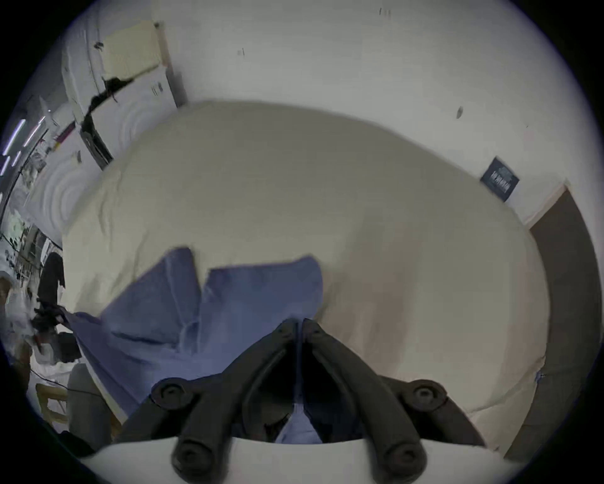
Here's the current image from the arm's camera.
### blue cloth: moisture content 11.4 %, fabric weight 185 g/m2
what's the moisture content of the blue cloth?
The blue cloth's moisture content is 11.4 %.

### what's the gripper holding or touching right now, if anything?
It's gripping part of a blue cloth.

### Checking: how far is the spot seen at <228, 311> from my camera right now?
Approx. 22.5 centimeters

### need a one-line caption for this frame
Wrist-camera view of a black gripper with a crumpled blue cloth on a beige-covered surface.

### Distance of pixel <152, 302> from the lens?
Approx. 21.7 centimeters

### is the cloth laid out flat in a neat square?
No, it's crumpled.

